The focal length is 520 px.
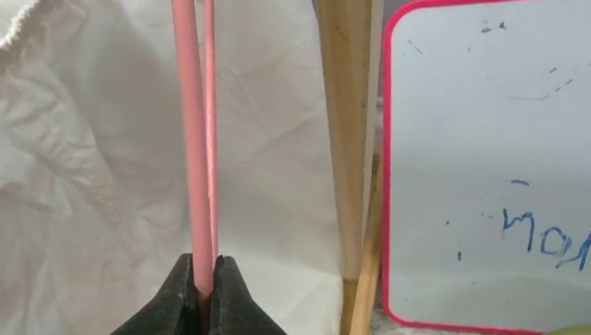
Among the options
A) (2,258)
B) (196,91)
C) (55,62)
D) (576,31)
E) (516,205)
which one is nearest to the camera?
(196,91)

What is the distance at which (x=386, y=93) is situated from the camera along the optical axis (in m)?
0.40

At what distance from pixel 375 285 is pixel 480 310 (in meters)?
0.09

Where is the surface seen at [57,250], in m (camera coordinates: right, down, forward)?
(-0.164, 0.057, 0.337)

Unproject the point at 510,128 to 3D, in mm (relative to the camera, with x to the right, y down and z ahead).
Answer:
(155, -28, 401)

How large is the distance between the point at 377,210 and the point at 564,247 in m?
0.16

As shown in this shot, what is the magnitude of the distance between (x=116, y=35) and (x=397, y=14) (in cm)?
19.9

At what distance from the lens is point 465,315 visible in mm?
489

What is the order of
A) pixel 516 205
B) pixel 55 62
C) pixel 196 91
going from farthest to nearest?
pixel 516 205
pixel 55 62
pixel 196 91

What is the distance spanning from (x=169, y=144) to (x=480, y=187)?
0.24 metres

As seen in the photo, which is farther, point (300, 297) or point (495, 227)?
point (300, 297)

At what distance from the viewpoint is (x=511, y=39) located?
373mm

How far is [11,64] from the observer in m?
0.22

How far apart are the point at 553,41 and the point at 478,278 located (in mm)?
205

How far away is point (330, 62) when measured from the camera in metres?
0.19

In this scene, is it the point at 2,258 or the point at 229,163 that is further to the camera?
the point at 229,163

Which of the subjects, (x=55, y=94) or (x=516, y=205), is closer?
(x=55, y=94)

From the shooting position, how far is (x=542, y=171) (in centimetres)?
41.3

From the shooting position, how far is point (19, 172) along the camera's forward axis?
265mm

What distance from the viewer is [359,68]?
0.616 feet

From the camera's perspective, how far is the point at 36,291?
0.35 meters

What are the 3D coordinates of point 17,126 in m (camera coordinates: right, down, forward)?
(-0.142, -0.021, 0.249)
